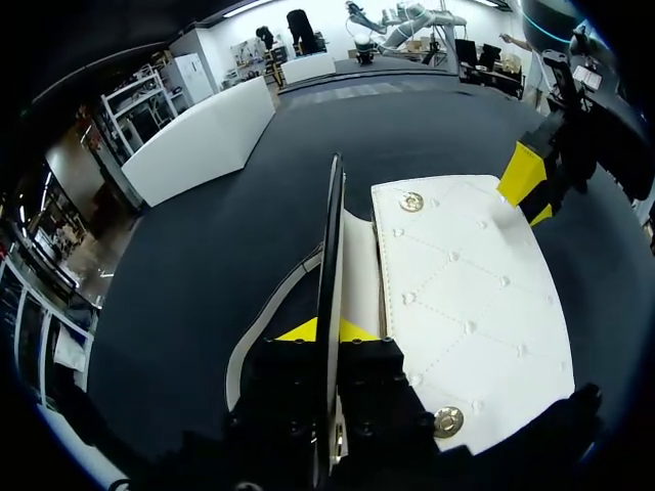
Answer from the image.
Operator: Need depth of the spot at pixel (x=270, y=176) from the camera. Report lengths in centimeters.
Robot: 34.6 centimeters
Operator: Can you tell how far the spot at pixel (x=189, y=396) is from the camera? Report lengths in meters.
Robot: 0.145 meters
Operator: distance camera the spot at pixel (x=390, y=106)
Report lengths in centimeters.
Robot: 47.0 centimeters
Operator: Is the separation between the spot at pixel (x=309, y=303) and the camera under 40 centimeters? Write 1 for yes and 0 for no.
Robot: 1
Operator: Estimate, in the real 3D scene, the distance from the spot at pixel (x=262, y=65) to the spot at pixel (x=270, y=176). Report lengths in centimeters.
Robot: 516.3 centimeters
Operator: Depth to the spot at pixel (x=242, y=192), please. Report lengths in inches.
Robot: 13.2 inches
